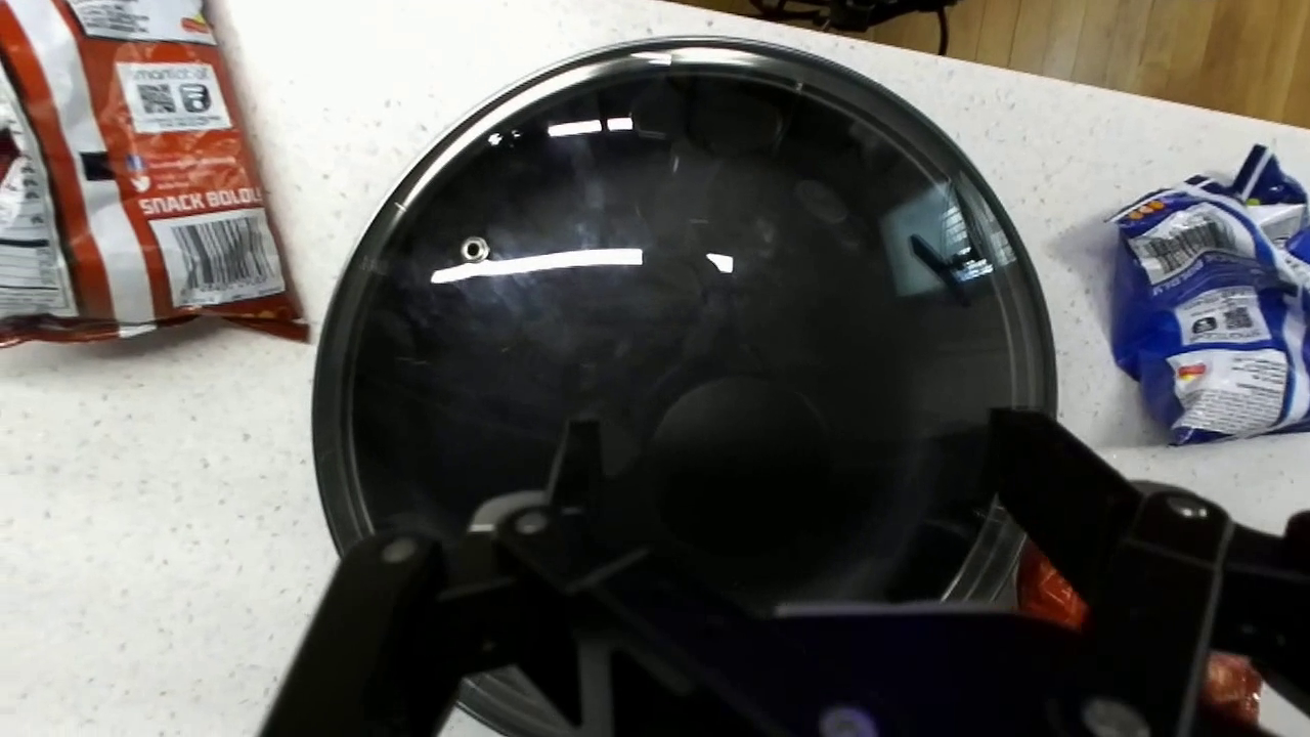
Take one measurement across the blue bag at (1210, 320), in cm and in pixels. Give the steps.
Actual size ≈ 11.4 cm
Edge pixels: (1209, 180), (1212, 441)
Apparent size = √((1212 − 1209)² + (441 − 180)²) = 261 px
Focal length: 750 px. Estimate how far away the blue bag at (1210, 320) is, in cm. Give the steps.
Depth = focal length × actual size ÷ apparent size = 750 × 11.4 ÷ 261 = 32.8 cm
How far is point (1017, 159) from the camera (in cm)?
34.8
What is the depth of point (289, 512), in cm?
32.6
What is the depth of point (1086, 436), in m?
0.373
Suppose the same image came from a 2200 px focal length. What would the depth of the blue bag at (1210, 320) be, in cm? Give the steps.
Depth = focal length × actual size ÷ apparent size = 2200 × 11.4 ÷ 261 = 96.1 cm
